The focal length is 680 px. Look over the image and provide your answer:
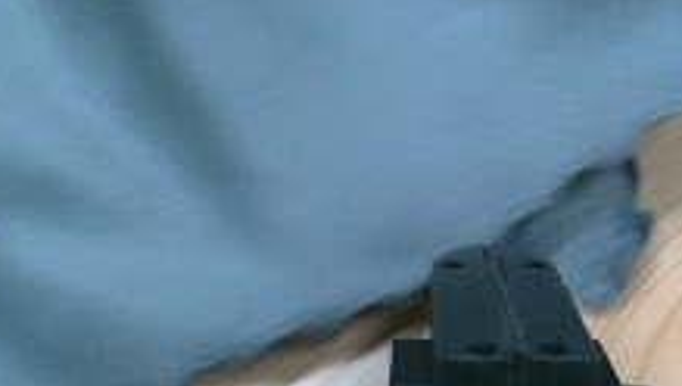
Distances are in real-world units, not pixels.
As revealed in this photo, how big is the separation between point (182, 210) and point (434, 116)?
0.160 feet

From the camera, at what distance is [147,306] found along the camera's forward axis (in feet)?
0.386

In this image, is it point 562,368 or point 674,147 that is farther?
point 674,147

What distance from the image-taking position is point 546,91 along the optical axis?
0.118 metres

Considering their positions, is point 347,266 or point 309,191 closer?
point 347,266

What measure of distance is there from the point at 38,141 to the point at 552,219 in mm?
94

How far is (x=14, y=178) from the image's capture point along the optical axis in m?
0.132

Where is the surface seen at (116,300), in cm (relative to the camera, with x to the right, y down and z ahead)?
(-3.8, 1.9, 11.9)

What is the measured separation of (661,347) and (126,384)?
8.9cm

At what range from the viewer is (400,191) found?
0.107 metres

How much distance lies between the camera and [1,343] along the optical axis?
0.121 metres

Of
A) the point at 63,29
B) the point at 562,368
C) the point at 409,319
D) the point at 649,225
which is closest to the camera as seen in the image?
the point at 562,368

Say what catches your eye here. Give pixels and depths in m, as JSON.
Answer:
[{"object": "cloth", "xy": [232, 126], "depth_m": 0.129}]

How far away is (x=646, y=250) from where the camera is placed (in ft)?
0.375

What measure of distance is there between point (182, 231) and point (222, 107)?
0.079 feet

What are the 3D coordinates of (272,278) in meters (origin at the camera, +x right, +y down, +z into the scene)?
(-0.011, 0.014, 0.114)

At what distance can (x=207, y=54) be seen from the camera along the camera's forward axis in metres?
0.133

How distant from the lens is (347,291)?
99 mm
